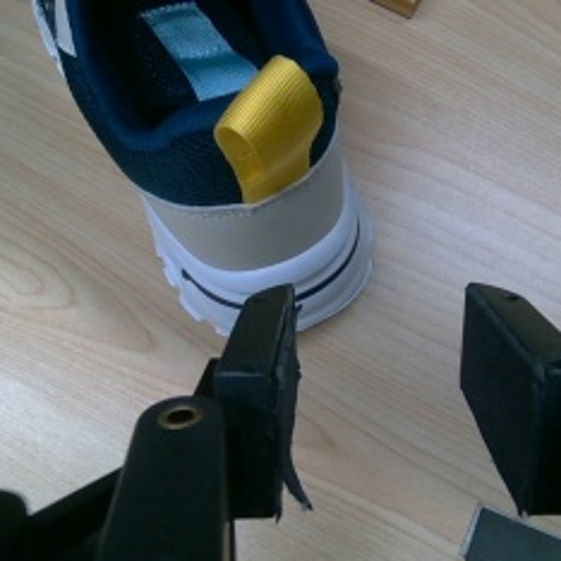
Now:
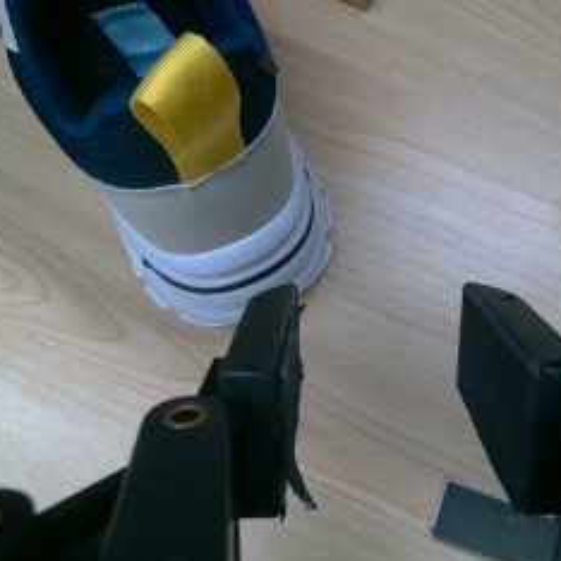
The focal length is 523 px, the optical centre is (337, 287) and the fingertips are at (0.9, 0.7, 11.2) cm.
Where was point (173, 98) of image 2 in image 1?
[264, 125]
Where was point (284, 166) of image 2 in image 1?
[337, 186]
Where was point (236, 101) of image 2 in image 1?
[316, 127]
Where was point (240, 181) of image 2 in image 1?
[300, 201]
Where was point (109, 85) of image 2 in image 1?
[159, 90]
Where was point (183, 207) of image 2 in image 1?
[240, 226]
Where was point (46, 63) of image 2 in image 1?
[103, 69]
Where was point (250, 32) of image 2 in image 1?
[316, 46]
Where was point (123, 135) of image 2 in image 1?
[193, 155]
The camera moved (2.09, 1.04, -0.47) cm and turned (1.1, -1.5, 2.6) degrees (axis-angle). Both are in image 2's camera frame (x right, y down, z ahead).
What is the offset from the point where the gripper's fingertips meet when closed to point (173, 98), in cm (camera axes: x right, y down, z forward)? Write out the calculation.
Match in image 1: (264, 125)
Lens distortion: small
With the camera's turn undone = (264, 125) rotated by (-1.1, 1.5, -2.6) degrees = (271, 140)
Shift in x = 271 - 173 = 98 px
Pixels from centre = 271 - 337 = -66 px
Depth = (focal length * move right - pixels from centre * move ahead) / shift = (523 * 2.09 - (-66) * (-0.47)) / 98 = (1093.07 - 31.02) / 98 = 1062.05 / 98 = 10.8 cm
Right of the camera = (x - centre x) * depth / focal length = (173 - 337) * 10.8 / 523 = -3.4 cm
Down from the camera = (y - centre y) * depth / focal length = (98 - 287) * 10.8 / 523 = -3.9 cm
From the fingertips = (right, down, depth) - fingertips = (-3.4, -3.9, 10.8) - (0.9, 0.7, 11.2) = (-4.3, -4.6, -0.4) cm
If I closed now, would that point be between the fingertips? no
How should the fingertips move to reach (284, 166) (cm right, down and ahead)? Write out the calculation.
Match in image 1: (337, 186)
Lens distortion: small
With the camera's turn undone = (337, 186) rotated by (-1.1, 1.5, -2.6) degrees = (346, 196)
Shift in x = 346 - 284 = 62 px
Pixels from centre = 346 - 337 = 9 px
Depth = (focal length * move right - pixels from centre * move ahead) / shift = (523 * 2.09 - 9 * (-0.47)) / 62 = (1093.07 - (-4.23)) / 62 = 1097.3 / 62 = 17.7 cm
Right of the camera = (x - centre x) * depth / focal length = (284 - 337) * 17.7 / 523 = -1.8 cm
Down from the camera = (y - centre y) * depth / focal length = (166 - 287) * 17.7 / 523 = -4.1 cm
From the fingertips = (right, down, depth) - fingertips = (-1.8, -4.1, 17.7) - (0.9, 0.7, 11.2) = (-2.7, -4.8, 6.5) cm
If I closed now, would that point be between the fingertips? no
